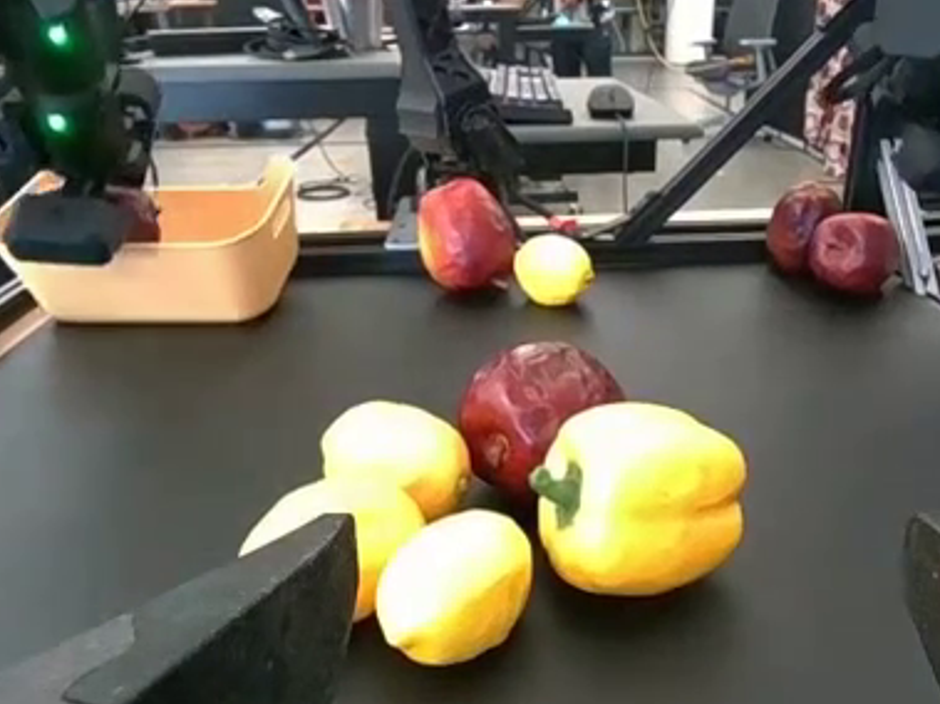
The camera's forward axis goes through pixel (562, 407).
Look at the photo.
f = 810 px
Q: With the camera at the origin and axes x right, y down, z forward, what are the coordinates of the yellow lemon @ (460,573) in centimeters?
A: [-3.7, 6.0, 28.9]
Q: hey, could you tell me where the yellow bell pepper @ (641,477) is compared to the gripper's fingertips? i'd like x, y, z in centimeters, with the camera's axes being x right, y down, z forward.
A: [1.9, 0.7, 19.3]
